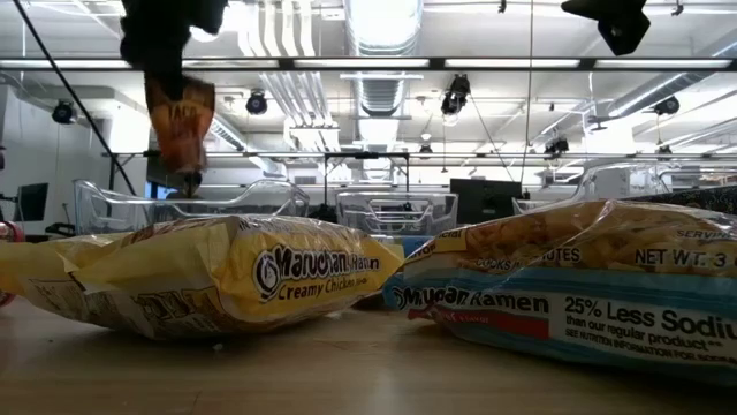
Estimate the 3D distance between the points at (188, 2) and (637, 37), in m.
0.492
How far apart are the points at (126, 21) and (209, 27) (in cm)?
9.3
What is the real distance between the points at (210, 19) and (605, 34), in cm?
49.1
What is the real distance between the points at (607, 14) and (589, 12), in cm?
1.9
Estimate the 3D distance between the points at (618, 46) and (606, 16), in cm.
6.3
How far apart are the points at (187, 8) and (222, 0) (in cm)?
5.1
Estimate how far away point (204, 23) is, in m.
0.483
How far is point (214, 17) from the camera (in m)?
0.467
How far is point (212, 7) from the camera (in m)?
0.465
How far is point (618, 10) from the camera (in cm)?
40.6
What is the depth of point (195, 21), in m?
0.479
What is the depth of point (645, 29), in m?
0.419
